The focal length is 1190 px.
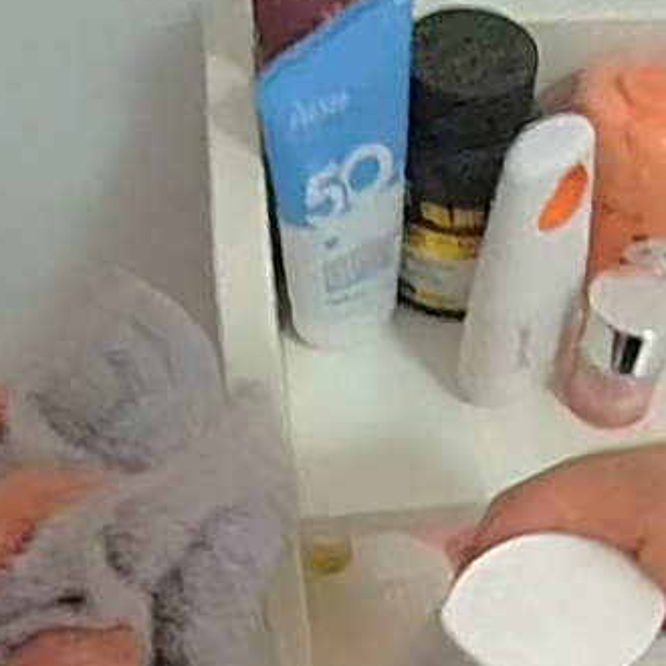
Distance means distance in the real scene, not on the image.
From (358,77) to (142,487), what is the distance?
172 mm

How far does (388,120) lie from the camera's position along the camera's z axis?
35.3 centimetres

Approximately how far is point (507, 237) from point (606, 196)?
0.182 feet

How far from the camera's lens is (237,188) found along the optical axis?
1.084 ft

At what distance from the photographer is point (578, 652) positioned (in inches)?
8.55

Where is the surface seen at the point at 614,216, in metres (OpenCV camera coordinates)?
(0.092, -0.038, 0.387)

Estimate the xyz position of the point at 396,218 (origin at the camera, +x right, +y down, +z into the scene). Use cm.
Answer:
(2.1, -3.6, 38.2)

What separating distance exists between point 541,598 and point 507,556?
10 mm

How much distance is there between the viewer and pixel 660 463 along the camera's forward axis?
9.77 inches

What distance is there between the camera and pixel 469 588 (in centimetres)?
21.9

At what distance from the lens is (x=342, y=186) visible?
354 millimetres

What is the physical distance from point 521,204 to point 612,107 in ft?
0.196

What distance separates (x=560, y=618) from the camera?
219 mm

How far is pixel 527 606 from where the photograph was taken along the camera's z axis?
219mm

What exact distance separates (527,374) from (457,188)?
6.4 centimetres

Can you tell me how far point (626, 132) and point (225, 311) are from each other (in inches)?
5.42

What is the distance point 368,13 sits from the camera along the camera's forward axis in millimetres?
325

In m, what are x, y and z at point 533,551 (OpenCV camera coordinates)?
(0.039, 0.042, 0.224)
